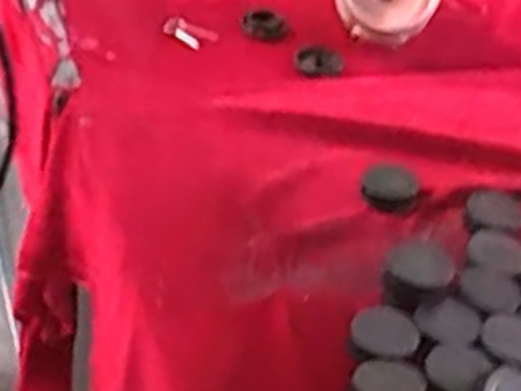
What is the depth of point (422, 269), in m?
0.506
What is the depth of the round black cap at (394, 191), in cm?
58.1
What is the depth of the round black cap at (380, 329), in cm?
49.1
